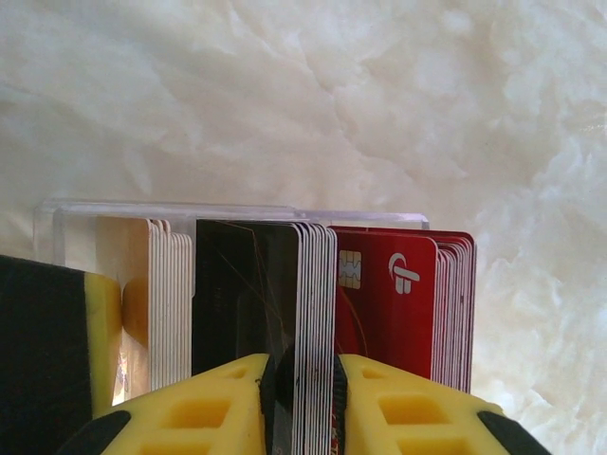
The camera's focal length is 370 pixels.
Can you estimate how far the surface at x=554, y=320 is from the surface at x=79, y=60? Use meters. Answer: Around 0.27 meters.
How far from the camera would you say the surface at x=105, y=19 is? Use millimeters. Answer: Around 136 millimeters.
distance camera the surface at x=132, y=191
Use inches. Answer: Around 6 inches.
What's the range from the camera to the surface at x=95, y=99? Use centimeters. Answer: Around 14 centimeters.
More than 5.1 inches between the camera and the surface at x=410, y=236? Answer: No.
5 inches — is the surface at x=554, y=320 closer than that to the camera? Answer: No.
